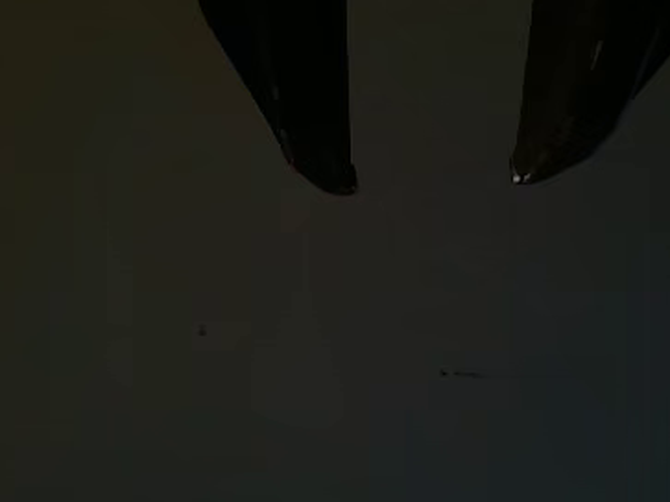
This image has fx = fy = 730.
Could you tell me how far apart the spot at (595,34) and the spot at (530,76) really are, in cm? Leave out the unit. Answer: 2.1
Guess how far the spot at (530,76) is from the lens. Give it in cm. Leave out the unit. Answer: 9.9
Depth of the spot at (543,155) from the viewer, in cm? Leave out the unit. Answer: 9.7
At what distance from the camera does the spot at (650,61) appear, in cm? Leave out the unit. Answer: 7.9
